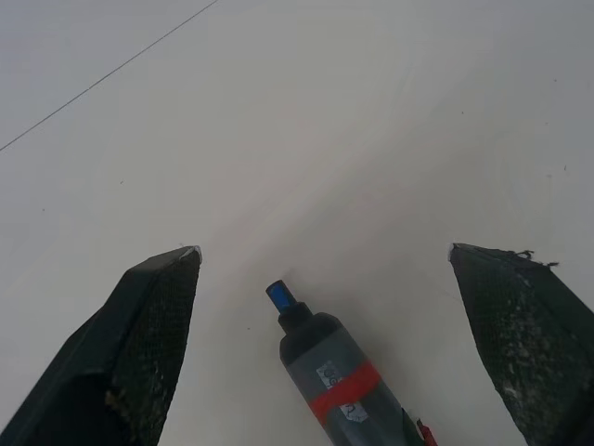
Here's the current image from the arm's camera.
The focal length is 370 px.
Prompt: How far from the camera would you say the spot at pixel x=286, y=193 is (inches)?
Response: About 8.0in

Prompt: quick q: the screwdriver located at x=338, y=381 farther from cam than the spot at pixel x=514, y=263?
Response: Yes

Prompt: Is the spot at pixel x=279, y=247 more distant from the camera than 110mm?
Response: Yes

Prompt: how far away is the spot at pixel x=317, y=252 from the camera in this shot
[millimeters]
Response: About 188mm

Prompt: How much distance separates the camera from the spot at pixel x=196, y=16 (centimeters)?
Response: About 26.3cm

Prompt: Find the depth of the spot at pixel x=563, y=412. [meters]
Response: About 0.062m

